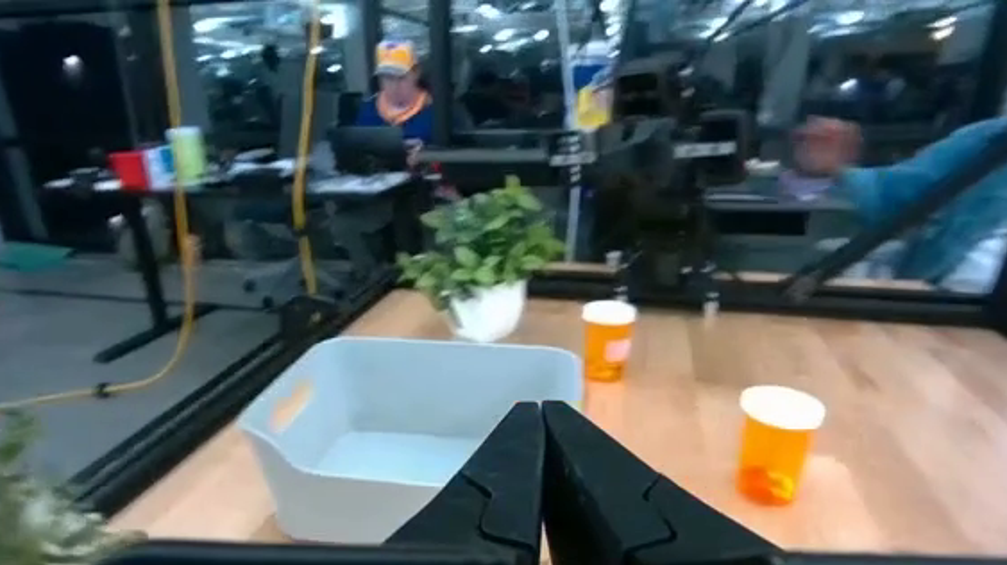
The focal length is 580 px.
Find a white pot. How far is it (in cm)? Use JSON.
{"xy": [485, 315], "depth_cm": 59.3}
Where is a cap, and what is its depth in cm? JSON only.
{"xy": [394, 63], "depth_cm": 228.1}
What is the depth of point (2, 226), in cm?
364.5
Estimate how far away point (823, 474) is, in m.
0.399
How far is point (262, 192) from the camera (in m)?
2.178
